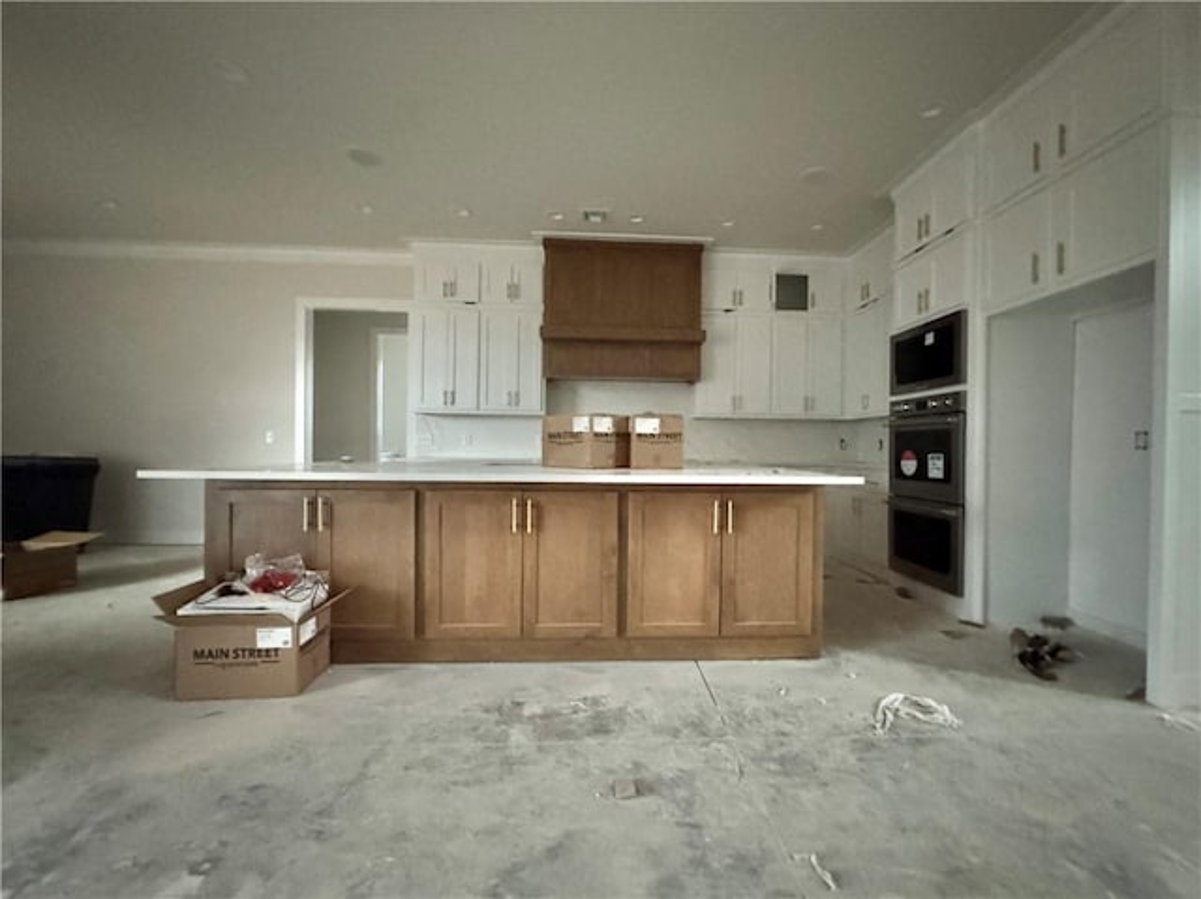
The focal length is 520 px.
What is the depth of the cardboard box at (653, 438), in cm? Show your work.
Edge pixels: (656, 413), (656, 469)
True size ~ 26.3 cm
Size in pixels = 469 - 413 = 56 px
Depth = focal length * true size / size in pixels = 520 * 26.3 / 56 = 244.2 cm
